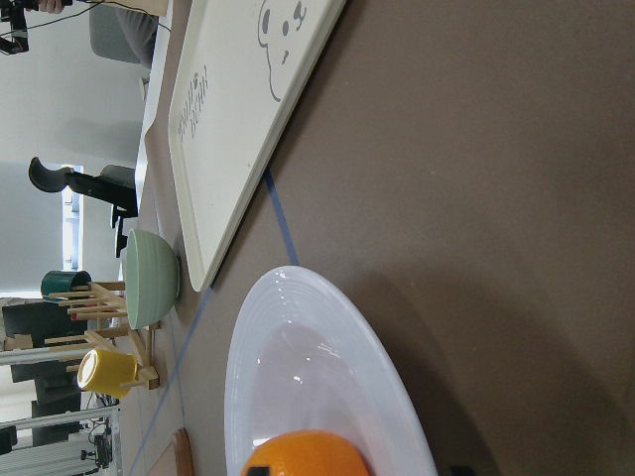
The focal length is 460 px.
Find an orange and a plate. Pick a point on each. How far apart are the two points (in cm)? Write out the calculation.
Orange: pixel (305, 451), depth ≈ 20.7 cm
Plate: pixel (310, 366), depth ≈ 26.0 cm
Gap across the image ≈ 2.4 cm
Depth gap = 26.0 - 20.7 = 5.3 cm
Straight-line distance = √(gap across the image² + depth gap²) = √(2.4² + 5.3²) = 5.8 cm
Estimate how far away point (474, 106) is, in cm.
17.0
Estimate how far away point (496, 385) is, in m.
0.161
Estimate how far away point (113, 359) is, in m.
0.757
